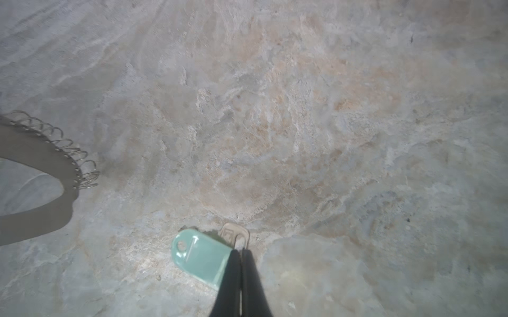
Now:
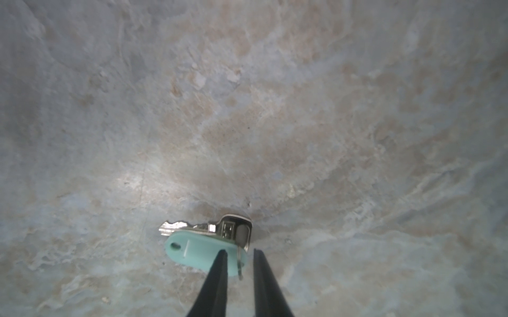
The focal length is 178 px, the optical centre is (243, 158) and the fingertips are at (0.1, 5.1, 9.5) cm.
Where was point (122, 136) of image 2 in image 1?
[185, 184]
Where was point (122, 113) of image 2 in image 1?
[187, 175]
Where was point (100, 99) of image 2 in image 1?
[179, 170]
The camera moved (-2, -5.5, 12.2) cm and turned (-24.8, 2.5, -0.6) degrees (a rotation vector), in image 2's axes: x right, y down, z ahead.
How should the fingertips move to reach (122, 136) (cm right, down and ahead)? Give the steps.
In image 1: (185, 184)
Lens distortion: small
Corrected for the turn = (185, 184) rotated by (24.8, -2.5, 0.6) degrees = (174, 104)
Shift in x = 174 - 122 = 52 px
Pixels from centre = 174 - 243 = -69 px
Depth = (focal length * move right - pixels from centre * move ahead) / shift = (178 * (-2) - (-69) * 12.2) / 52 = (-356 - (-841.8)) / 52 = 485.8 / 52 = 9.3 cm
Right of the camera = (x - centre x) * depth / focal length = (122 - 243) * 9.3 / 178 = -6.3 cm
Down from the camera = (y - centre y) * depth / focal length = (136 - 158) * 9.3 / 178 = -1.1 cm
From the fingertips = (right, down, depth) - fingertips = (-6.3, -1.1, 9.3) - (0.1, 5.1, 9.5) = (-6.4, -6.2, -0.2) cm
If I closed now, would that point be between the fingertips? no
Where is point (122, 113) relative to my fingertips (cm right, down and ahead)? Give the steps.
In image 1: (187, 175)
Lens distortion: small
Corrected for the turn = (187, 175) rotated by (24.8, -2.5, 0.6) degrees = (175, 94)
Shift in x = 175 - 122 = 53 px
Pixels from centre = 175 - 243 = -68 px
Depth = (focal length * move right - pixels from centre * move ahead) / shift = (178 * (-2) - (-68) * 12.2) / 53 = (-356 - (-829.6)) / 53 = 473.6 / 53 = 8.9 cm
Right of the camera: about -6.0 cm
Down from the camera: about -2.1 cm
From the fingertips = (right, down, depth) - fingertips = (-6.0, -2.1, 8.9) - (0.1, 5.1, 9.5) = (-6.1, -7.2, -0.6) cm
If I closed now, would that point be between the fingertips? no
